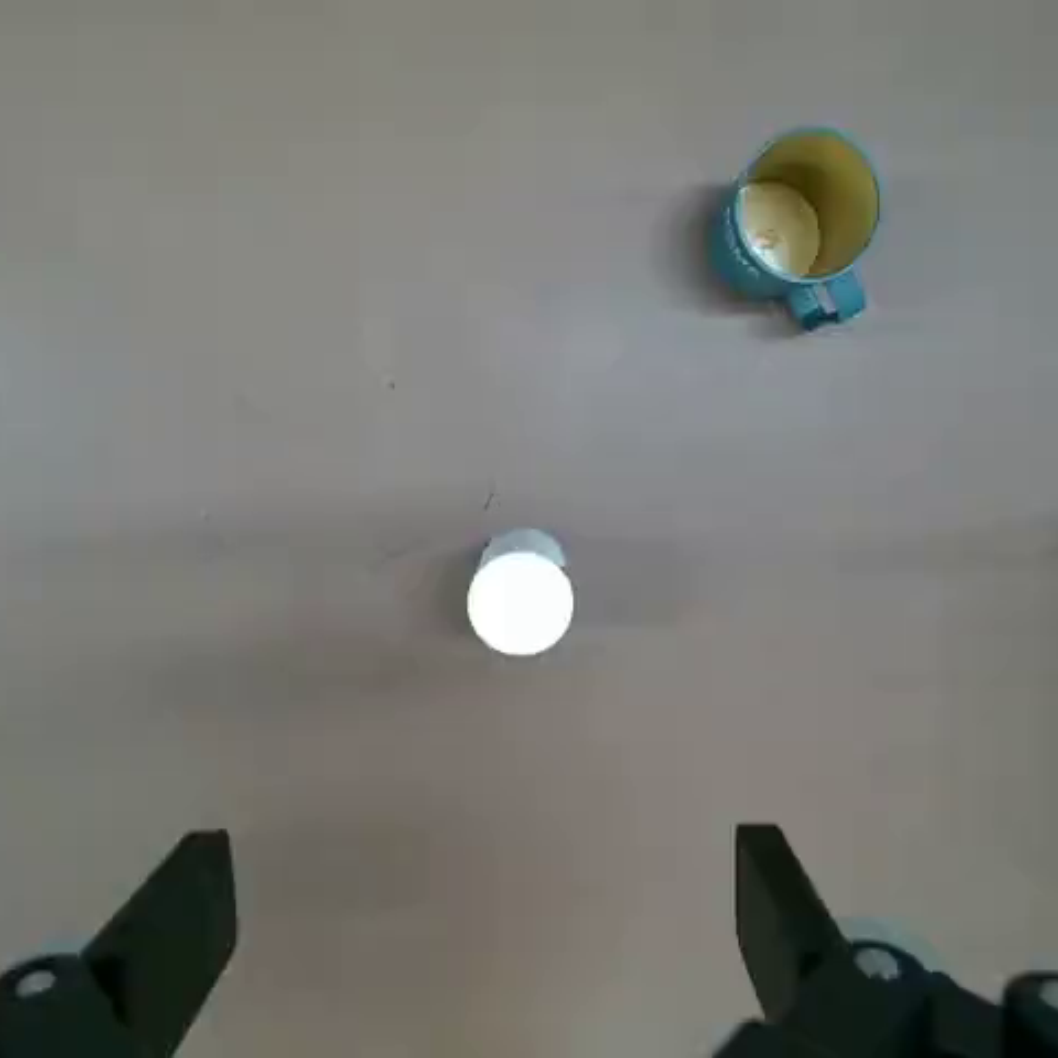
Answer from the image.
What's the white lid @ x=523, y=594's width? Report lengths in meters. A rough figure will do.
0.06 meters
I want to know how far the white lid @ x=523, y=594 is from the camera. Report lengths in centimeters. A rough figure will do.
46 centimeters
